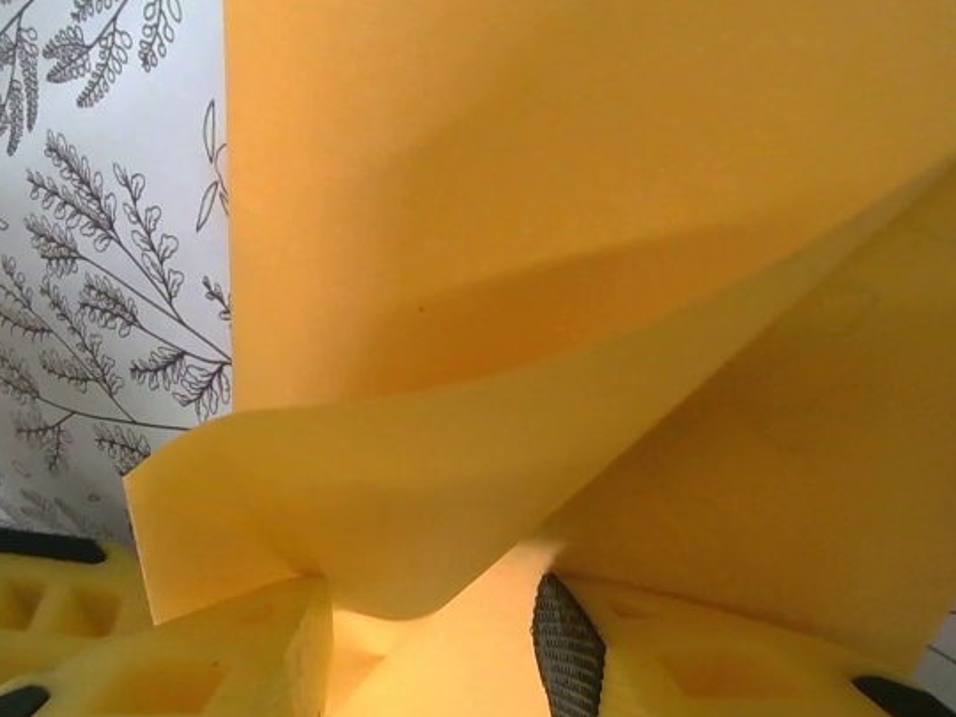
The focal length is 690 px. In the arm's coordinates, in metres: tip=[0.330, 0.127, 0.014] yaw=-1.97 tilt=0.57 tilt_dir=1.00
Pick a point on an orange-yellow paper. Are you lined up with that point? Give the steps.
Orange-yellow paper: at (549, 156)
Spot straight below the gripper: (454, 596)
Gap right in the picture ≈ 0.011 m
Gap up in the picture ≈ 0.059 m
Picture right, in the arm's axes = (cos(yaw), sin(yaw)) = (cos(-1.97), sin(-1.97)) = (-0.389, -0.921)
Picture up, in the arm's axes = (-sin(yaw), cos(yaw)) = (0.921, -0.389)
Move = gap right × picture right + gap up × picture up = 0.011 × (-0.389, -0.921) + 0.059 × (0.921, -0.389) = (0.050, -0.033) m
New position = tip + move = (0.330, 0.127) + (0.050, -0.033) = (0.380, 0.094) m
Distance to move = √(0.050² + (-0.033)²) = 0.060 m
Lined up (within 0.02 m)? 0.060 ≥ 0.02, so no
